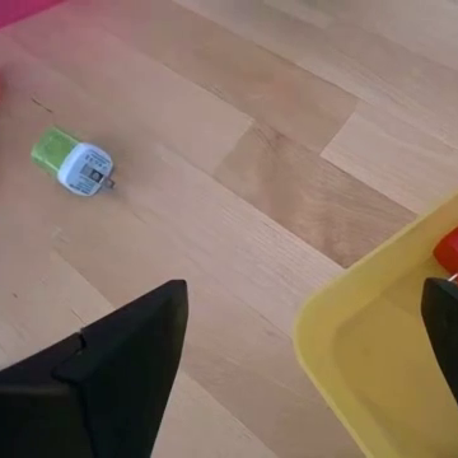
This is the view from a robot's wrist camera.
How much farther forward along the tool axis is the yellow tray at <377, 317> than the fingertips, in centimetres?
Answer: 8.4 cm.
